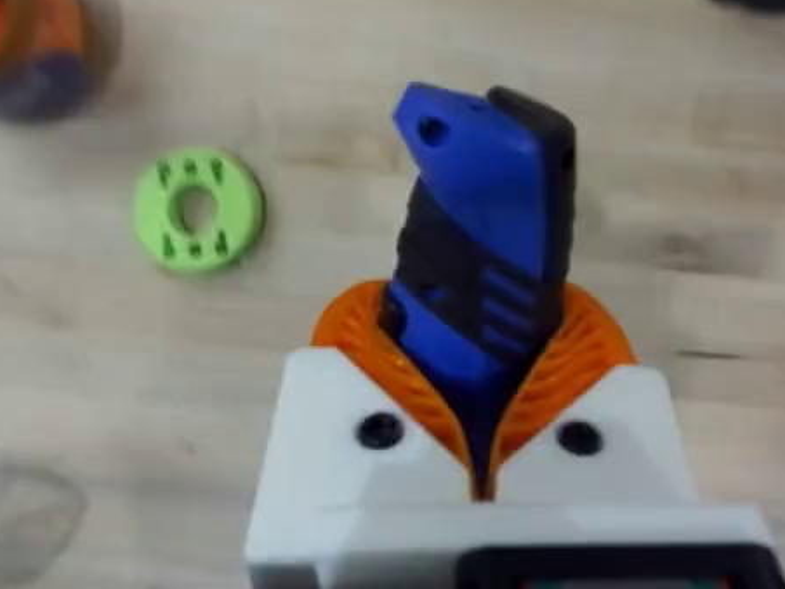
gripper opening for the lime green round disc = 9.1 centimetres.
